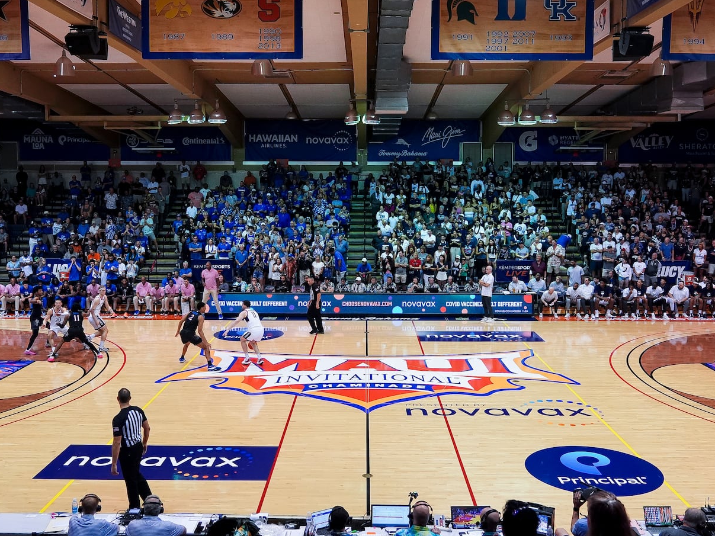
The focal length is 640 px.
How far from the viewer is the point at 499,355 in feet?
47.8

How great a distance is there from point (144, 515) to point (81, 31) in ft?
28.4

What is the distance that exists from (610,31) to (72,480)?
1119 cm

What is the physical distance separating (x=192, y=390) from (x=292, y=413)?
2424 mm

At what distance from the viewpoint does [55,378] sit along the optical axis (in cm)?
1297

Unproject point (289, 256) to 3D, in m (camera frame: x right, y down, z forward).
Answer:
(-2.36, -0.39, 22.19)

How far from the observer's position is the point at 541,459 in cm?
871

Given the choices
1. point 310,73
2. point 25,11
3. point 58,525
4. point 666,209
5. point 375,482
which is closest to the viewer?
point 58,525

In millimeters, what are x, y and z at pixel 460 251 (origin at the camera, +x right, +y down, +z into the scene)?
(3662, -593, 22781)

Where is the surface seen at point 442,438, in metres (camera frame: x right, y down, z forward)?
(1.26, 2.51, 9.50)

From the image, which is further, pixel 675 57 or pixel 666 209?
pixel 666 209

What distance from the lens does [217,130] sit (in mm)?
27938

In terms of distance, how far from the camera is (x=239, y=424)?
1010 centimetres

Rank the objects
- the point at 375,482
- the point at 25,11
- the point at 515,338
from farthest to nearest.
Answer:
the point at 515,338 > the point at 25,11 > the point at 375,482

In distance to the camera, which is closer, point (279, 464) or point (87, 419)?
point (279, 464)

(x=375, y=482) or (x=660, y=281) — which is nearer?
(x=375, y=482)

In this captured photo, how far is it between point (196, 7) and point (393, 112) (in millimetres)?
9087

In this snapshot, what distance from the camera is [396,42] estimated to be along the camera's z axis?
13.7m

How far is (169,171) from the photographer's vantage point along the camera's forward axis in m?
29.3

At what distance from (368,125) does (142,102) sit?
8.91 m

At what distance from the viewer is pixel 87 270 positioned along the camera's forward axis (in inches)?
881

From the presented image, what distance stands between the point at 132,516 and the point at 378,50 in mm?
11368

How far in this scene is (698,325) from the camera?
1920 cm
